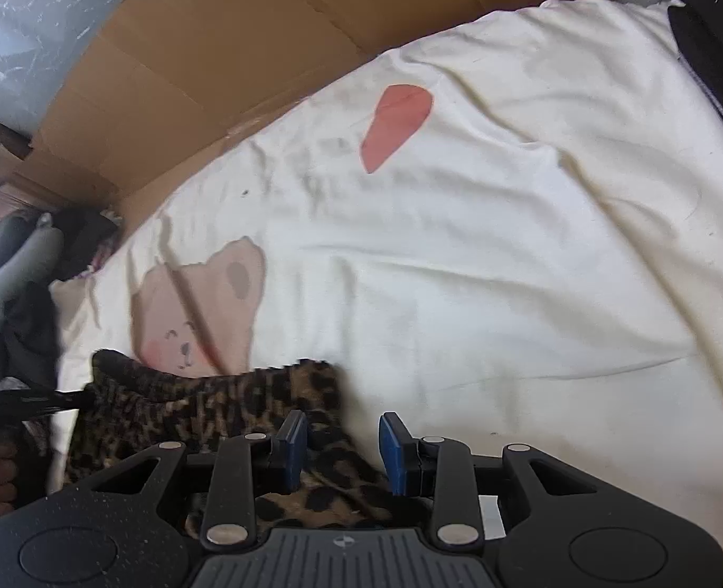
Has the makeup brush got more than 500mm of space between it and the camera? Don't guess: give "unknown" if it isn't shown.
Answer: unknown
Is the separation between the surface at 611,401 and the camera under 78mm?
Answer: nope
